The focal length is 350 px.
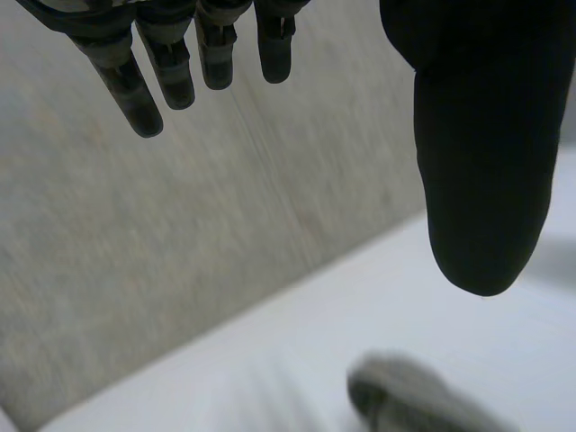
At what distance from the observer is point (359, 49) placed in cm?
70.3

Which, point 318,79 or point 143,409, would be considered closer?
point 143,409

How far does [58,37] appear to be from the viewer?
1.781 ft

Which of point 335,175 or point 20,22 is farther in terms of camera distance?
point 335,175

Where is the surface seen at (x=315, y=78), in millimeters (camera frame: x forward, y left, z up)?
(681, -51, 271)

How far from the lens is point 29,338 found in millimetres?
574

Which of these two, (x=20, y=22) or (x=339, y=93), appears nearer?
(x=20, y=22)

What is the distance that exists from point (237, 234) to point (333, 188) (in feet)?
0.705

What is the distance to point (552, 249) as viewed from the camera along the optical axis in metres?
0.514

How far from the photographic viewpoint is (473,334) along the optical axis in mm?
431

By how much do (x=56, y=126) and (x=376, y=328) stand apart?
0.582 meters

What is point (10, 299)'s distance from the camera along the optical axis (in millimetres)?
561

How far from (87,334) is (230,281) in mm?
258

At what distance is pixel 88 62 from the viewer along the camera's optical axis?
55.8cm

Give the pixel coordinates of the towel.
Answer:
[405, 400]

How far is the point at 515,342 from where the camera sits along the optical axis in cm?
39.9

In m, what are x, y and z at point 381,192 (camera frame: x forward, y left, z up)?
(0.754, -0.197, 0.057)

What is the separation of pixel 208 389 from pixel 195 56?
0.546 m
